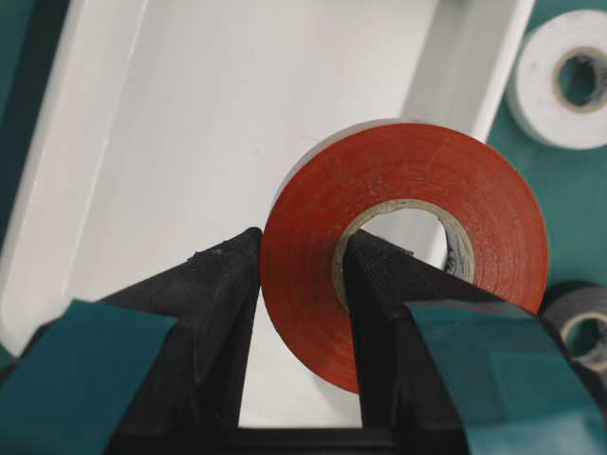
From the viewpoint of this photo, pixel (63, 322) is 4 inches away.
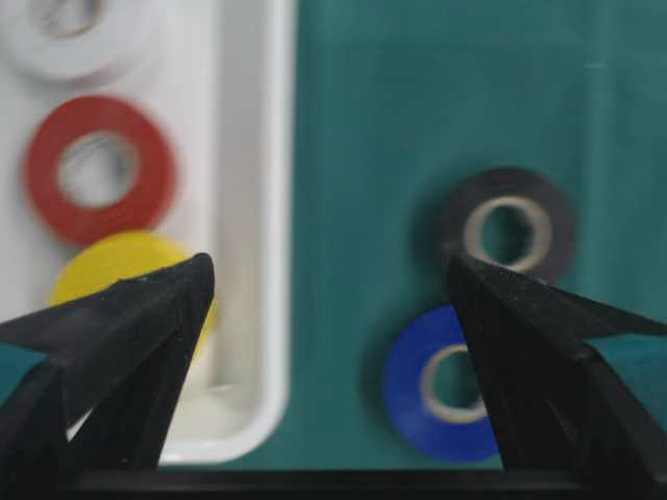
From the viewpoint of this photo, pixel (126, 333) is 4 inches away.
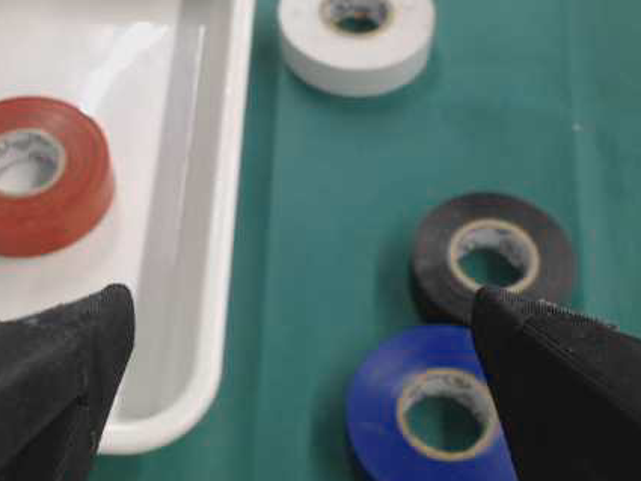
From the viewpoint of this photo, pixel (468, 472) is 13 inches away.
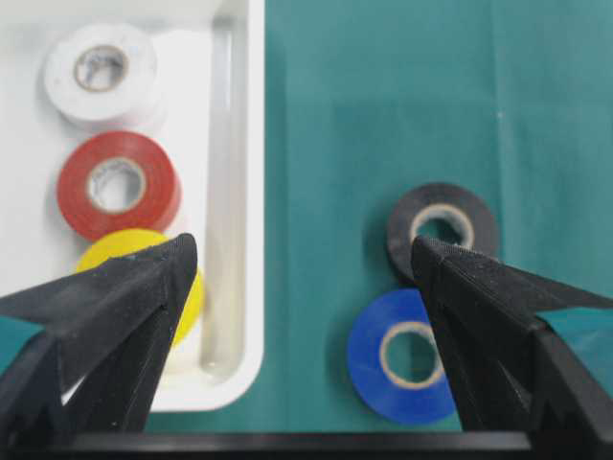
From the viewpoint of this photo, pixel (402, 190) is 16 inches away.
